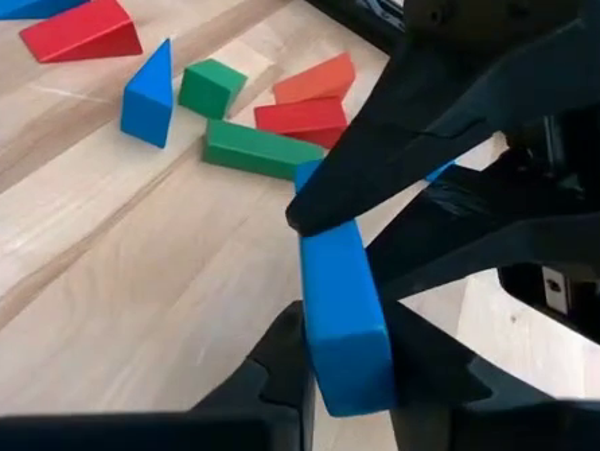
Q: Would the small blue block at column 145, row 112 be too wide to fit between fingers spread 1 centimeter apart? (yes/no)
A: yes
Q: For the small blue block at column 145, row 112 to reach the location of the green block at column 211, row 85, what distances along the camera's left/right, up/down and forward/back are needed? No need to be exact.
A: right: 3 centimeters; up: 3 centimeters; forward: 3 centimeters
